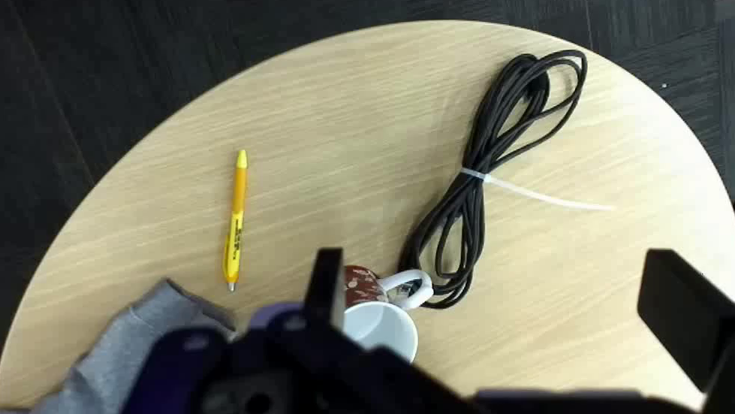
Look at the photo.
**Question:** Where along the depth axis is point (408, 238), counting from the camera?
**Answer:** Approx. 58.6 cm.

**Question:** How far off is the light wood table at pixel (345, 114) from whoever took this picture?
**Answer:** Approx. 53.3 cm.

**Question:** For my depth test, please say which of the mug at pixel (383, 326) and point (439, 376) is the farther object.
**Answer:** Point (439, 376).

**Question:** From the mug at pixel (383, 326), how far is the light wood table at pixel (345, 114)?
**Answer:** Approx. 20.9 cm.

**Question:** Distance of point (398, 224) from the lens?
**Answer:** Approx. 57.9 cm.

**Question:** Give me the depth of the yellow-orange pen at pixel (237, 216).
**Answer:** Approx. 52.6 cm.

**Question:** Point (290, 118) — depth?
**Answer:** Approx. 52.0 cm.

